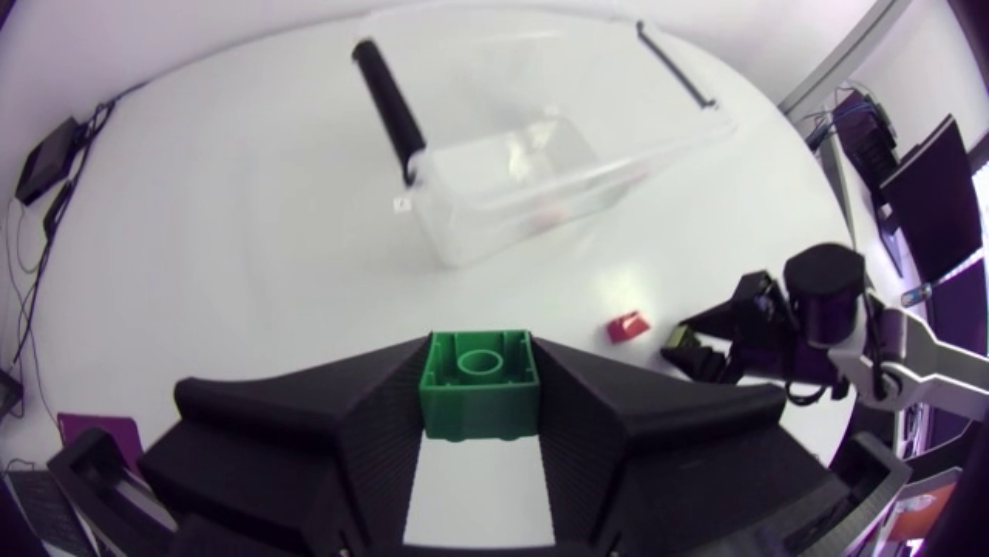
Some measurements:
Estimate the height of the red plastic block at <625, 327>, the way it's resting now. 3.2 cm
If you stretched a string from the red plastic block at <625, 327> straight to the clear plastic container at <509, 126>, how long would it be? 25.6 cm
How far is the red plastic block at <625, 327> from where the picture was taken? 30.5 cm
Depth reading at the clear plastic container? 39.2 cm
